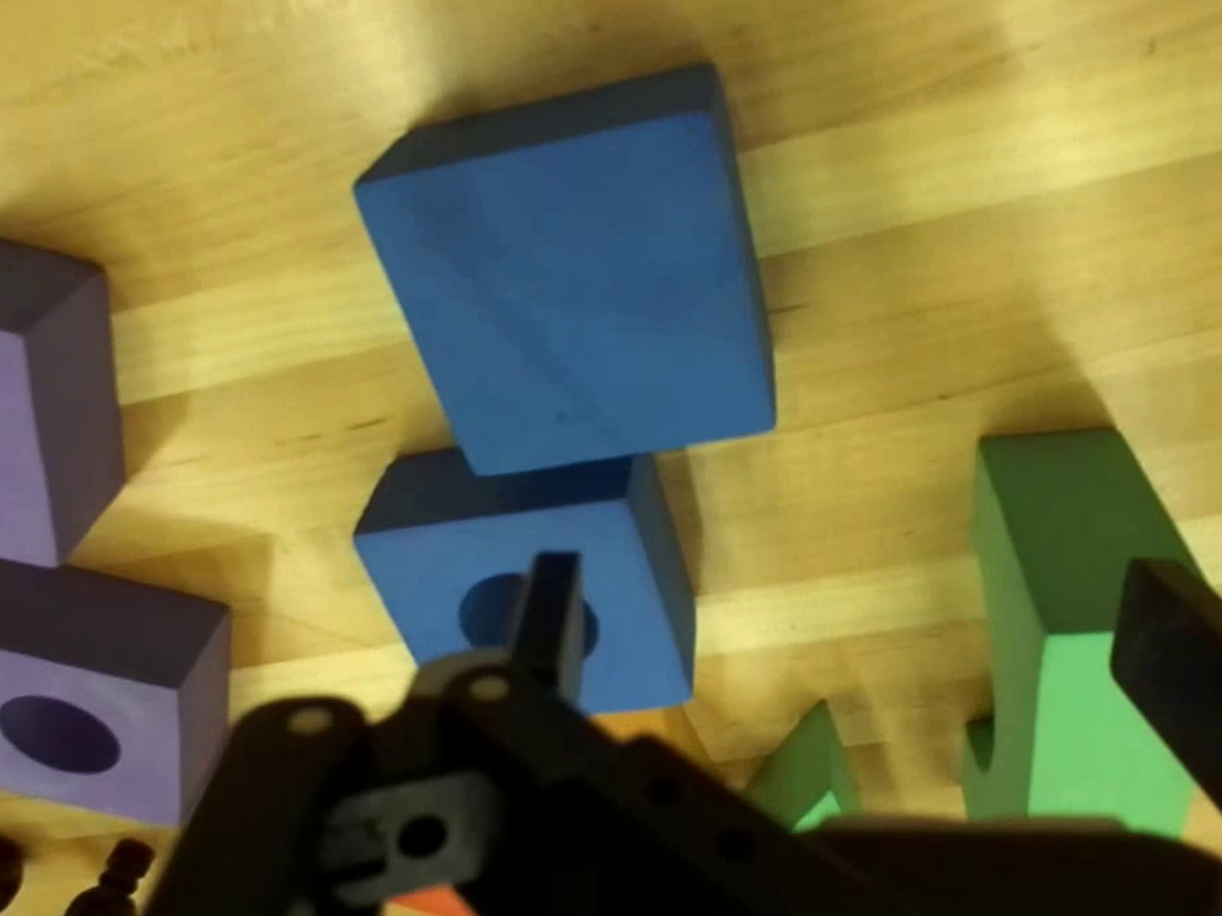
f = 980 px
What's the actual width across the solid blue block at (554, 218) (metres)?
0.076 metres

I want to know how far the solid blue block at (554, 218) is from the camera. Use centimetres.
19.8 centimetres

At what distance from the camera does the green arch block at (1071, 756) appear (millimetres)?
215 millimetres

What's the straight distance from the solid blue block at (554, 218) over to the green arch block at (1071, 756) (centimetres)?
16.0 centimetres

